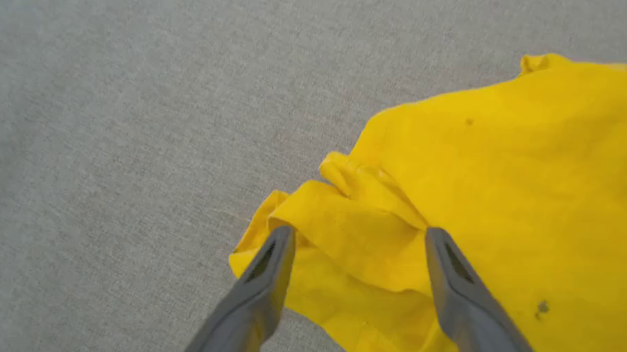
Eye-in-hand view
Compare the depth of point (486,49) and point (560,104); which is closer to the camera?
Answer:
Point (560,104)
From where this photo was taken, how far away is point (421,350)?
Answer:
12.7cm
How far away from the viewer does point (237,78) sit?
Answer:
21.4cm
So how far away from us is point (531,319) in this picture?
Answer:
11.0cm
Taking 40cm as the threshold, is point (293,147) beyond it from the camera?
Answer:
Nope
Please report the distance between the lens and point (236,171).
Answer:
19.1cm
